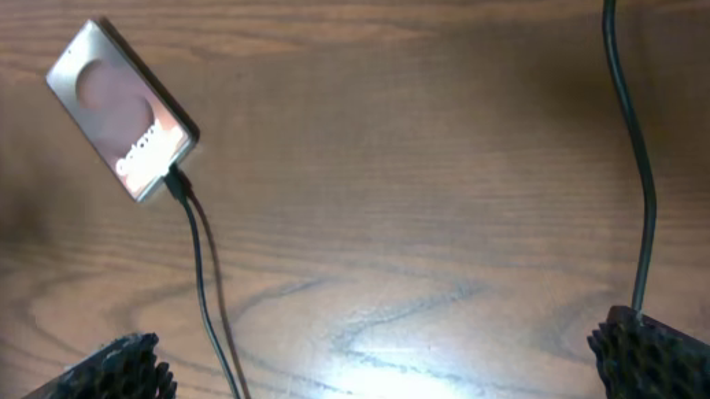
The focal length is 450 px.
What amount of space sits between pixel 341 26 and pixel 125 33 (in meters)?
0.205

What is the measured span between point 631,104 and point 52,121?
47.6 centimetres

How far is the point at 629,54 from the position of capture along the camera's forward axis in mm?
284

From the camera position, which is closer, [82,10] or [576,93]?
[576,93]

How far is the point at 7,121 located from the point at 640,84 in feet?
1.764

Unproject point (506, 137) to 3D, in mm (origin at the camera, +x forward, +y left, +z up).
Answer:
(300, -103, 42)

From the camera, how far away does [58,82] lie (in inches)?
15.86

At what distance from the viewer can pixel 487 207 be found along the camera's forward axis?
0.299 meters

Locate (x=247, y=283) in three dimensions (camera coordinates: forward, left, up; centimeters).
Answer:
(34.2, 8.2, -6.4)

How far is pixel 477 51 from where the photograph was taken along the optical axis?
312mm

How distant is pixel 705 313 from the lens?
25.8cm

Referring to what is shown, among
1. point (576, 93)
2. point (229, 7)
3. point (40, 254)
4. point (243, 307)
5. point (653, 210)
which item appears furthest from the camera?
point (40, 254)

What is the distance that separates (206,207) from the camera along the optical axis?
35.8 cm

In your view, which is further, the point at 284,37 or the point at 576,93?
the point at 284,37

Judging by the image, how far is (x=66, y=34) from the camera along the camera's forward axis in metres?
0.418

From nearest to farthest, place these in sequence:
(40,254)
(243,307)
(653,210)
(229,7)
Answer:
(653,210), (243,307), (229,7), (40,254)

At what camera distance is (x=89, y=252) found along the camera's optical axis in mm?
386

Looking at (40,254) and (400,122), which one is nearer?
(400,122)

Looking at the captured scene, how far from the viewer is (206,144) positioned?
1.195ft

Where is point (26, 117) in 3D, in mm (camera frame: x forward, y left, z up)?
(421, 311, 78)

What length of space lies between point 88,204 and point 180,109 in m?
0.120

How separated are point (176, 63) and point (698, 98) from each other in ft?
1.266

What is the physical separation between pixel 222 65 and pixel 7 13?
0.259 m
